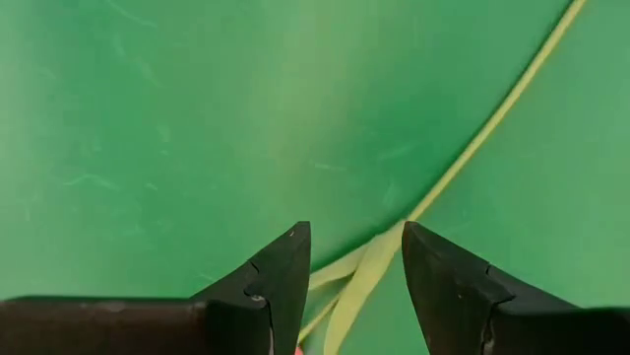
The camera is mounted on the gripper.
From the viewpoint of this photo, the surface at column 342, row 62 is 171 mm away.
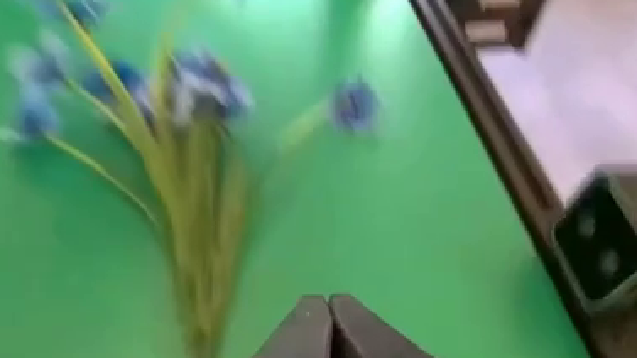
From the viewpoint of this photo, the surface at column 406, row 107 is 333 mm away.
